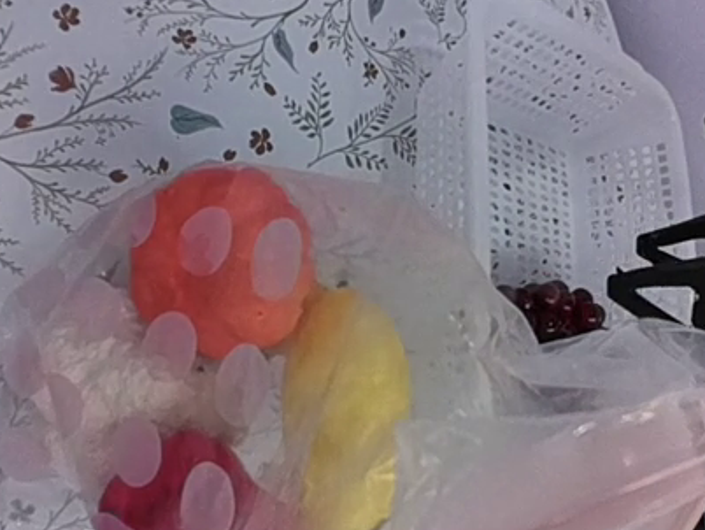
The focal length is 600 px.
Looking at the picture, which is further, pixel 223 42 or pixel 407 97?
pixel 407 97

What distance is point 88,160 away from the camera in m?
0.30

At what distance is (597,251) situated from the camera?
0.51 metres

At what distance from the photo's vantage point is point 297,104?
37.9 centimetres

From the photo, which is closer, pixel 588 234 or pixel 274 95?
pixel 274 95

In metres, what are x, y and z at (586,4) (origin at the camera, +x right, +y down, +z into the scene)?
(0.264, -0.299, 0.603)

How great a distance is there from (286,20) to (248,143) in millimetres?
97

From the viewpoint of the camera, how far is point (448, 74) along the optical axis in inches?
14.07

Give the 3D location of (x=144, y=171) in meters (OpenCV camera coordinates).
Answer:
(-0.117, -0.052, 0.320)

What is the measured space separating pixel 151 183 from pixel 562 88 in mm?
323

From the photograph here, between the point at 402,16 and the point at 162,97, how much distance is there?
20.9cm

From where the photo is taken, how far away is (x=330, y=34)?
400mm

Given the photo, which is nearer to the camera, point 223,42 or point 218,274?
point 218,274

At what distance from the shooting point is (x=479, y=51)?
0.33 meters

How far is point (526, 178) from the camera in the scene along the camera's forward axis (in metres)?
0.49

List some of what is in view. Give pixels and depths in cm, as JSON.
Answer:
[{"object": "round orange fruit", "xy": [221, 264], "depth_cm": 22.1}, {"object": "red pepper", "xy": [176, 529], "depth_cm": 19.5}]

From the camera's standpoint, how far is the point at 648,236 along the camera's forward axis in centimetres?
38.1
